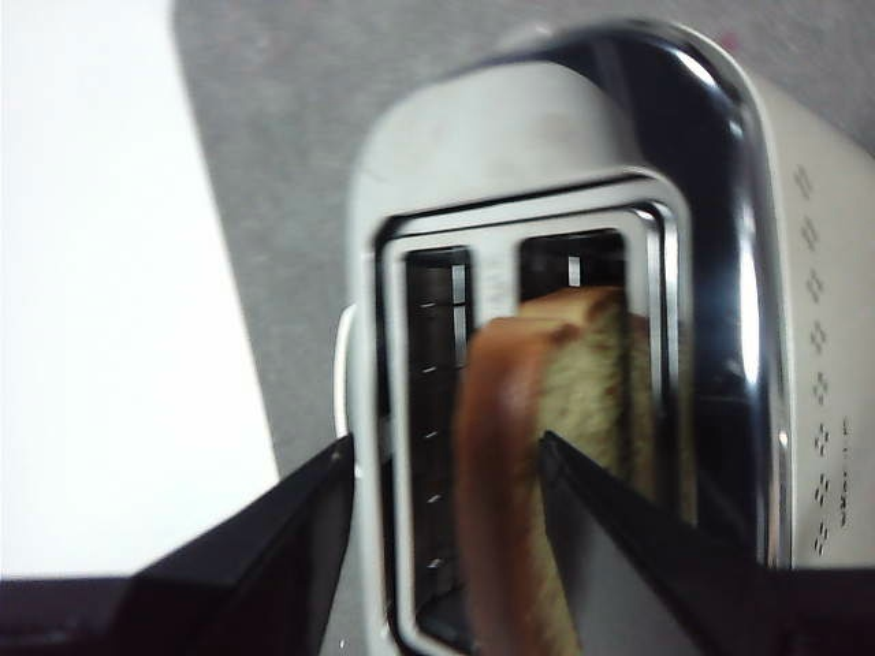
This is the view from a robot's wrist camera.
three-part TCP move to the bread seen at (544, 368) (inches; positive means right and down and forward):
[0.8, -0.5, 0.9]
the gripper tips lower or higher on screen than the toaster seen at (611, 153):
lower
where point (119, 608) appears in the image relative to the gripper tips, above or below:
below
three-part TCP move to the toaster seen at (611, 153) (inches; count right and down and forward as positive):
[1.7, -2.2, 2.5]
